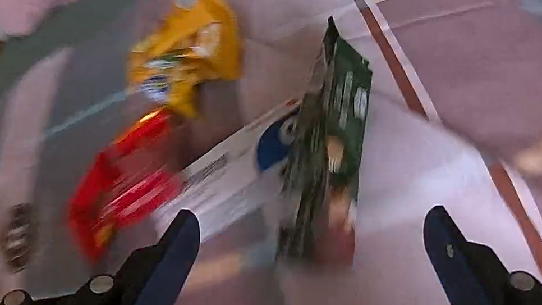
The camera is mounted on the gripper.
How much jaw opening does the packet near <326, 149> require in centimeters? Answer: Roughly 4.0 centimeters.
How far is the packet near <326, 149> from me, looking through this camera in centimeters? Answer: Roughly 17.9 centimeters.
